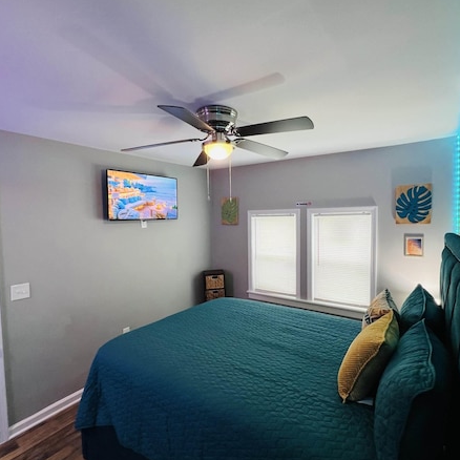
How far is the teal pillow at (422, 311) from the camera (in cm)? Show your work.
Edges: (418, 284), (444, 339)
Physical span ~ 36.4 cm
Span in the image = sqrt((444 - 418)**2 + (339 - 284)**2) = 61 px
Focal length ~ 280 px
Depth = focal length * physical span / span in the image = 280 * 36.4 / 61 = 167.1 cm
